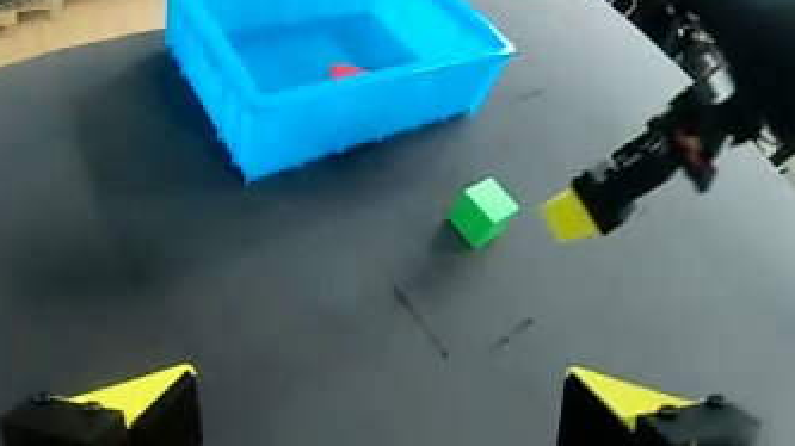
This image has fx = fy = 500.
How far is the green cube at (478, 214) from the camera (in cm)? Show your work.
Physical size ≈ 4.1 cm
Edges: (460, 233), (504, 189)
Apparent size = √((504 − 460)² + (233 − 189)²) = 62 px
Distance = focal length × physical size ÷ apparent size = 500 × 4.1 ÷ 62 = 33.1 cm
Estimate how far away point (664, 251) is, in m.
0.39
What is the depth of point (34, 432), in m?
0.06
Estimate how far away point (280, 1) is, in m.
0.40
